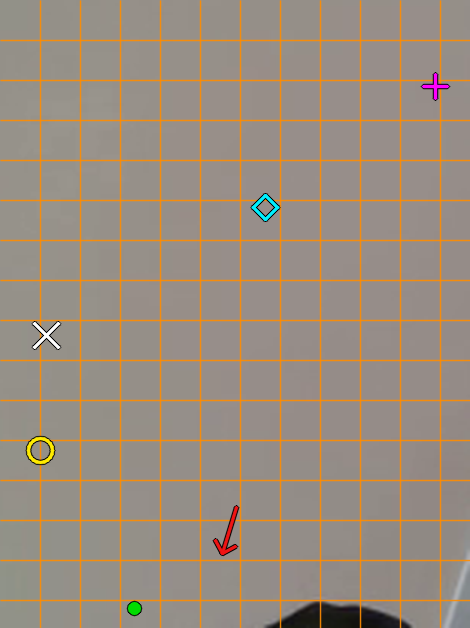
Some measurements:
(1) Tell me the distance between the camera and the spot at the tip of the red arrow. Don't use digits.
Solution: eighteen inches
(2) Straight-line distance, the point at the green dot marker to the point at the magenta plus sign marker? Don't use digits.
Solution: ten inches
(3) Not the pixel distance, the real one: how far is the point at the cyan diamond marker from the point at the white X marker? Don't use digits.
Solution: four inches
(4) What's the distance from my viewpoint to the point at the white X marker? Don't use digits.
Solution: fourteen inches
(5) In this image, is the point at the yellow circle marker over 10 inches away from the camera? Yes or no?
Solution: yes
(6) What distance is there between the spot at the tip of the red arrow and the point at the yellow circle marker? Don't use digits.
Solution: four inches
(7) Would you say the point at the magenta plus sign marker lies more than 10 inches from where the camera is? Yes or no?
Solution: yes
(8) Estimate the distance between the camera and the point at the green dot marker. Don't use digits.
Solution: seventeen inches
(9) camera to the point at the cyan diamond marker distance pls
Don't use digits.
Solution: sixteen inches
